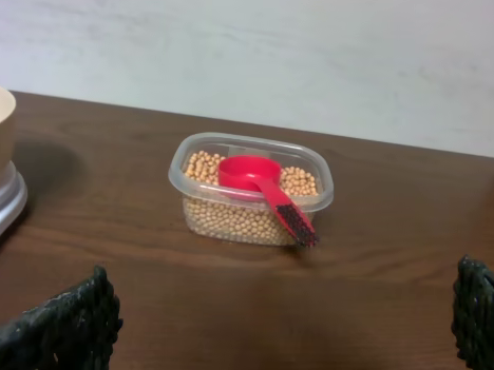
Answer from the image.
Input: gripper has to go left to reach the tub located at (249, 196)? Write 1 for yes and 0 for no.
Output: 1
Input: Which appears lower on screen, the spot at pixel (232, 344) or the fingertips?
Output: In the 2D image, the spot at pixel (232, 344) appears lower than the fingertips.
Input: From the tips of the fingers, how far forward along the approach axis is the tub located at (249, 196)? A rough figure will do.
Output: 8 inches.
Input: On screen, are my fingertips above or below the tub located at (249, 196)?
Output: The fingertips appear below the tub located at (249, 196) in the shot.
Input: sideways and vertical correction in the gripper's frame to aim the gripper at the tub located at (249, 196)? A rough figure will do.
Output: Left by 1 inch; down by 3 inches.
